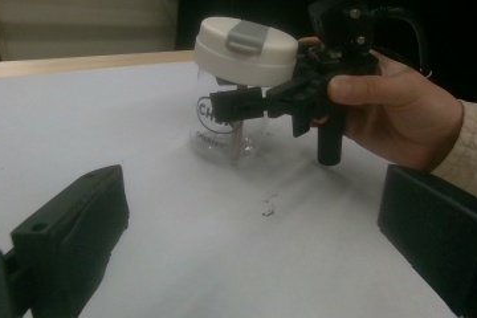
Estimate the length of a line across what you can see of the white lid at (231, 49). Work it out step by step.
Physical size ≈ 7.6 cm
Edge pixels: (197, 41), (294, 65)
Size in the image = √((294 − 197)² + (65 − 41)²) = 100 px
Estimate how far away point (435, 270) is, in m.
0.073
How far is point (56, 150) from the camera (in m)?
0.246
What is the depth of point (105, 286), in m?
0.163
